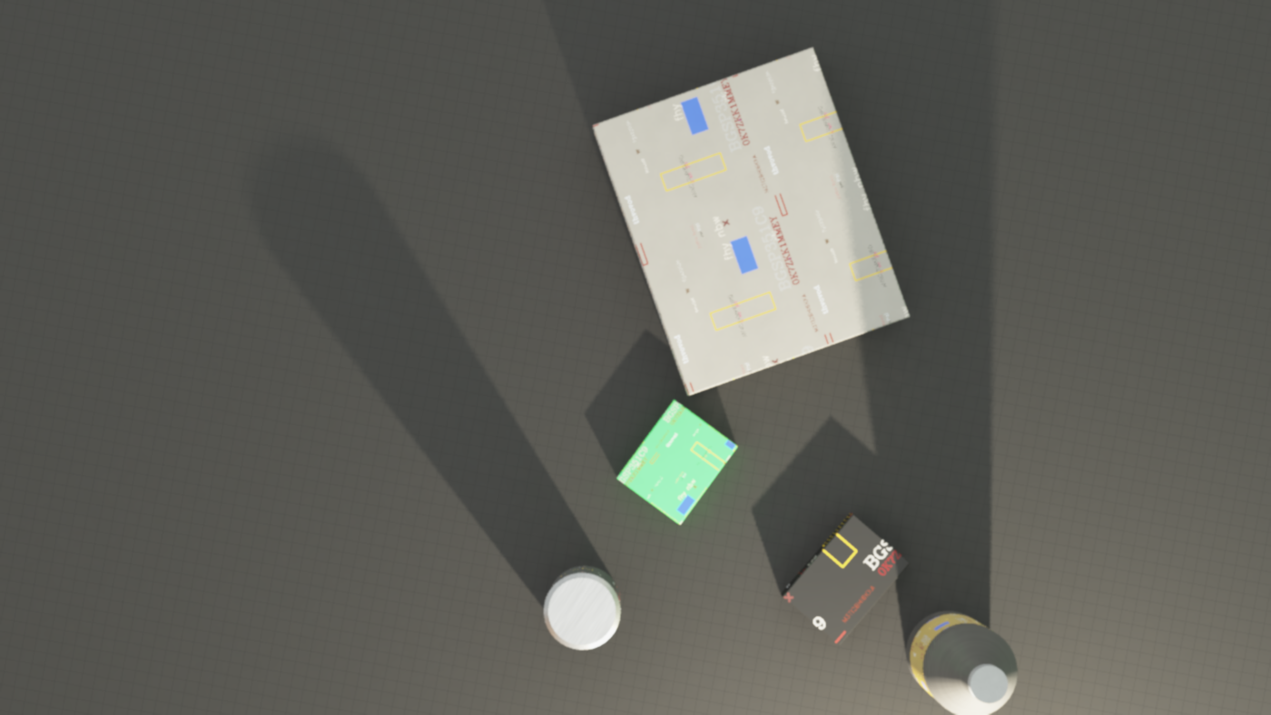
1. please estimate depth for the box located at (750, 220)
Roughly 2.52 m.
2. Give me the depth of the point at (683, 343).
Roughly 2.52 m.
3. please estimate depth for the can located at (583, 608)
Roughly 2.46 m.
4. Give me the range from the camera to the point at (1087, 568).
Roughly 2.58 m.
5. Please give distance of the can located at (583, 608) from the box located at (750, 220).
Roughly 0.37 m.
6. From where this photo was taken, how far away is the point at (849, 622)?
Roughly 2.54 m.
